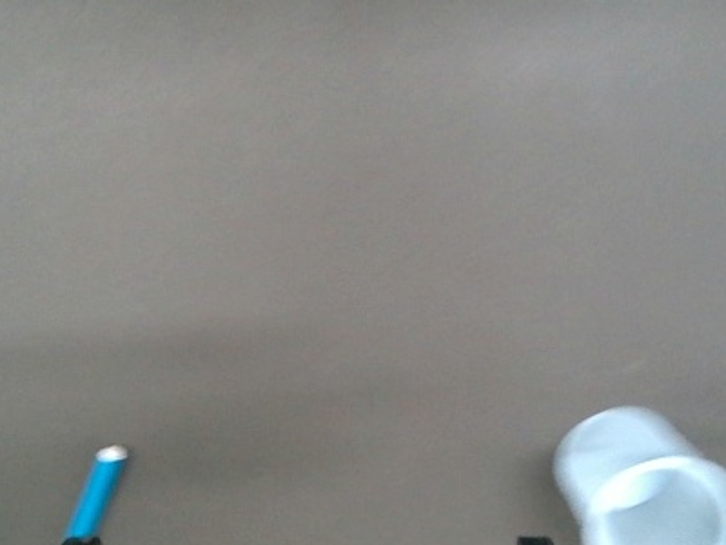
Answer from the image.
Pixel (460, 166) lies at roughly 48.2 cm from the camera.
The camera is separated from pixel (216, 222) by 49.6 cm.
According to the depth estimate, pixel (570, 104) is 47.2 cm from the camera.
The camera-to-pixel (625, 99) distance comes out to 47.0 cm.
